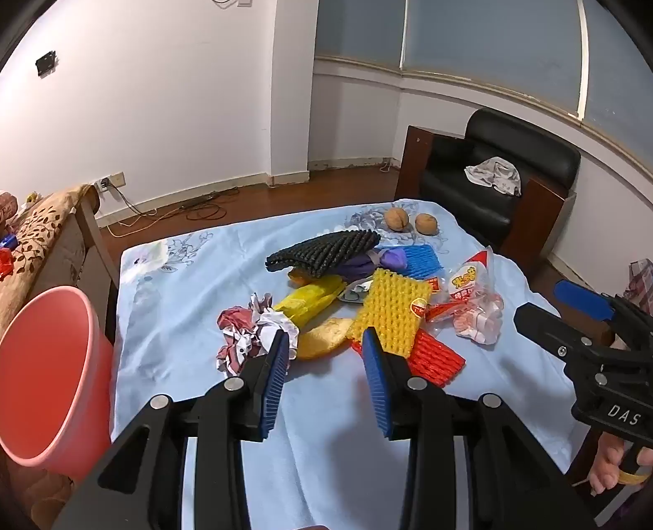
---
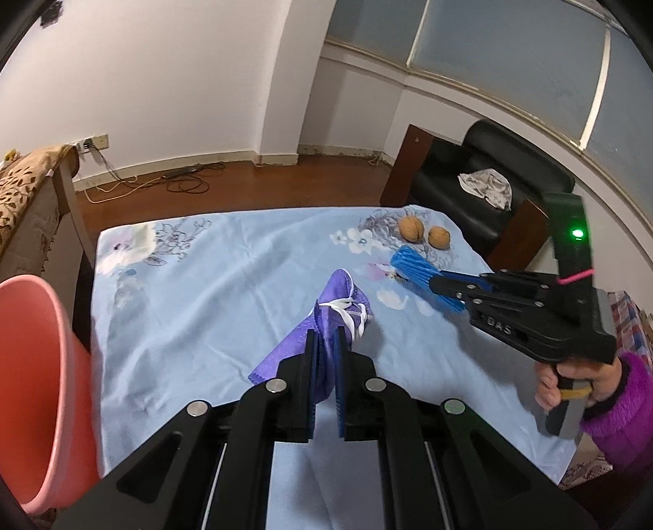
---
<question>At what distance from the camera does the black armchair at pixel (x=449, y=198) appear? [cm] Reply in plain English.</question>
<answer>It's roughly 106 cm from the lens.</answer>
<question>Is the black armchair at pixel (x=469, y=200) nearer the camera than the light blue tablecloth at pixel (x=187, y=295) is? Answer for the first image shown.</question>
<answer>No.</answer>
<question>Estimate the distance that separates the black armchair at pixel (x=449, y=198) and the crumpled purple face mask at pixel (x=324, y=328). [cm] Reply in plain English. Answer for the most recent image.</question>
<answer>My estimate is 114 cm.</answer>
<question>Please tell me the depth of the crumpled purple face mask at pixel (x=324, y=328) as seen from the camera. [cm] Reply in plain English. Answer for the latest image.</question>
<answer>It's 13 cm away.</answer>
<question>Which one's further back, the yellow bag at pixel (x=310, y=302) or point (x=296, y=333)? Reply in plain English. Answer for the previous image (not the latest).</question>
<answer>The yellow bag at pixel (x=310, y=302) is more distant.</answer>
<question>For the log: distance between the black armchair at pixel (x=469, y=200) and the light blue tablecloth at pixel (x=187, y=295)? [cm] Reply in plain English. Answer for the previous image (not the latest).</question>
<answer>114 cm or so.</answer>
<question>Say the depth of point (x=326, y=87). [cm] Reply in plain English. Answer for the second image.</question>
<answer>I'd estimate 157 cm.</answer>
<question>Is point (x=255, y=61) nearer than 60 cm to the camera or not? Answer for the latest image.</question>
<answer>No.</answer>
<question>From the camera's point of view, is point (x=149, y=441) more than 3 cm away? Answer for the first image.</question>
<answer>Yes.</answer>
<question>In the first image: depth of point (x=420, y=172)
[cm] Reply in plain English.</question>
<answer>Close to 123 cm.</answer>
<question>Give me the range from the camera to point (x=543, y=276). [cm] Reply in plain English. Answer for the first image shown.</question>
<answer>108 cm, roughly.</answer>
